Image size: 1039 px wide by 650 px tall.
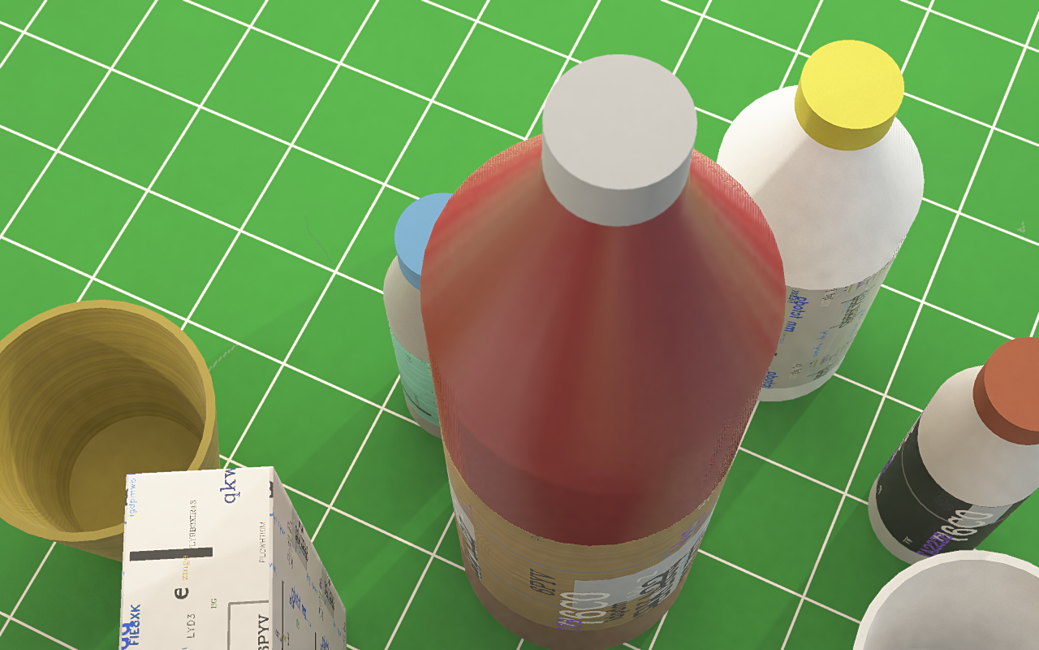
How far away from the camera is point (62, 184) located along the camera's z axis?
25.57 inches

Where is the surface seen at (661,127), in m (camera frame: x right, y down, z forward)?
(0.028, -0.038, 0.303)

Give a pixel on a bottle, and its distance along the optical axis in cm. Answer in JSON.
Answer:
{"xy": [596, 354], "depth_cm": 33.9}

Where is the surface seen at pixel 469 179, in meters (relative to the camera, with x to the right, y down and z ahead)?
(-0.012, -0.035, 0.382)

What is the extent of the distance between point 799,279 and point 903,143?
0.05 metres

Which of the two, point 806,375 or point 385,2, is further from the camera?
point 385,2

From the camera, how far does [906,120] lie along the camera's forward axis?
25.91 inches

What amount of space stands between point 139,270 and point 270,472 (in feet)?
0.80

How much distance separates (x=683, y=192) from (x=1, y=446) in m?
0.32

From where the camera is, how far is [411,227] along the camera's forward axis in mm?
488

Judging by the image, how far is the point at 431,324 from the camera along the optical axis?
1.210 feet

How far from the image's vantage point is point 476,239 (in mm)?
350

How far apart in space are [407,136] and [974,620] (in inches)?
11.68

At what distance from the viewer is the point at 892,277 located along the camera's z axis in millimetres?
631

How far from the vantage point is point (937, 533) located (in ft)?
1.79

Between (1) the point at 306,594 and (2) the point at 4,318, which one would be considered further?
(2) the point at 4,318

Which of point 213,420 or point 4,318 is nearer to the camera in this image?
point 213,420

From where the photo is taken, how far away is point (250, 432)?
0.61 m
